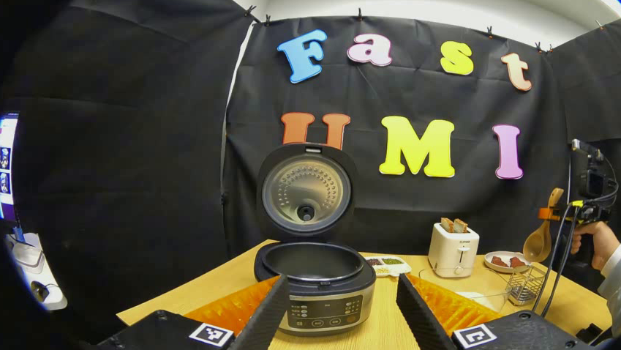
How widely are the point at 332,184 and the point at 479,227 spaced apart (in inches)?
29.52

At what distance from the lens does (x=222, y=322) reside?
0.269 feet

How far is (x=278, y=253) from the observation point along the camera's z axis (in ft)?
1.54

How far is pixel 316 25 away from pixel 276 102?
0.53 meters

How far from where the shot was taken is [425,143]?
0.86 meters

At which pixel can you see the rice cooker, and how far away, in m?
[322, 285], 0.329 m

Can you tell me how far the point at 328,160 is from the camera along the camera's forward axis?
0.47 metres

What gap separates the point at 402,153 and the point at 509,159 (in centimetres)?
50.0

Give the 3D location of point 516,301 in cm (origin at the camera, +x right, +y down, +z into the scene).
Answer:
(43.2, 32.6, 28.4)

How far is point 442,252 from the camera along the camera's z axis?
54.0cm

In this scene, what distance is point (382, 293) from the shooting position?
0.48m

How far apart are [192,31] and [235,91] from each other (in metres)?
0.43

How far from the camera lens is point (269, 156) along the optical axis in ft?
1.50

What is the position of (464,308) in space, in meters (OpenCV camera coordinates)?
(0.071, 0.075, 0.077)

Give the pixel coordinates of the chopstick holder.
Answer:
[525, 283]

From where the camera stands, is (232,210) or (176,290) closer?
(176,290)

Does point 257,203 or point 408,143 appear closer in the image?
point 257,203

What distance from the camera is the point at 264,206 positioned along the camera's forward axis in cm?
49.0
